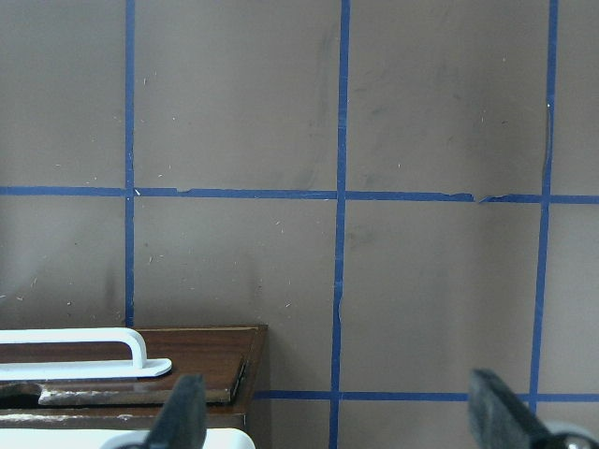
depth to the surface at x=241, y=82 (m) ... 0.489
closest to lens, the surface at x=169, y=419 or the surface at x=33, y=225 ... surface at x=169, y=419
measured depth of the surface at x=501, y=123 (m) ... 0.494
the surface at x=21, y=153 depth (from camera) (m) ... 0.493
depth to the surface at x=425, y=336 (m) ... 0.511
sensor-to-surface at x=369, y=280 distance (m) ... 0.506
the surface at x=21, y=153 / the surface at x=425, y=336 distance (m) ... 0.510
